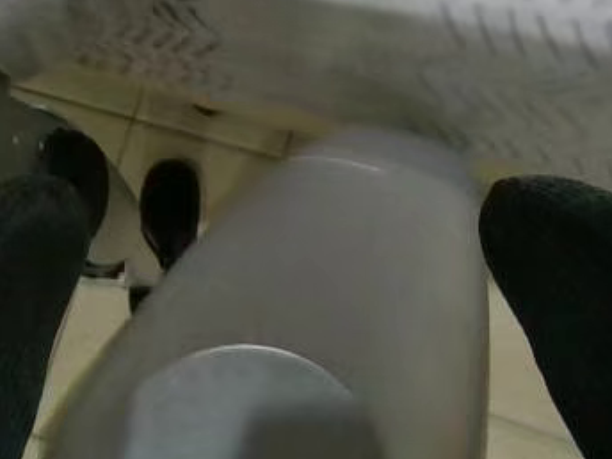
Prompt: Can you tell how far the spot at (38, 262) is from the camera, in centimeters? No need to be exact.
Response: I'd estimate 9 cm.

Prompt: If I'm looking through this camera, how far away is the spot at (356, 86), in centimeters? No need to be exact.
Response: Depth: 44 cm.

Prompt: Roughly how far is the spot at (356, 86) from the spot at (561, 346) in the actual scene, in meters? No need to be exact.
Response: Around 0.36 m, point to point.

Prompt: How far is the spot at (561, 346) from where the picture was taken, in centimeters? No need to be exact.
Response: That's 9 cm.

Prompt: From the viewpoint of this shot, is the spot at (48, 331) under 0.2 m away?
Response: Yes

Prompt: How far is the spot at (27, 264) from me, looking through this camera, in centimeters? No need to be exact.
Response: Approximately 8 cm.

